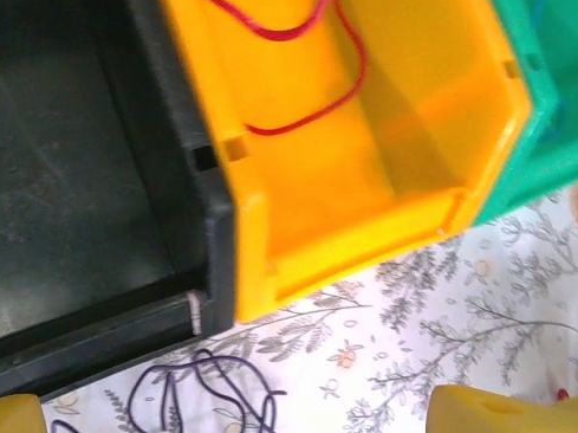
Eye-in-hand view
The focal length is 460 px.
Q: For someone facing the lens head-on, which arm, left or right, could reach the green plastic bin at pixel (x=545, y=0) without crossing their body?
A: Left.
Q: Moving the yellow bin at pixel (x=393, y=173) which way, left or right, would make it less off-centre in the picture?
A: Left.
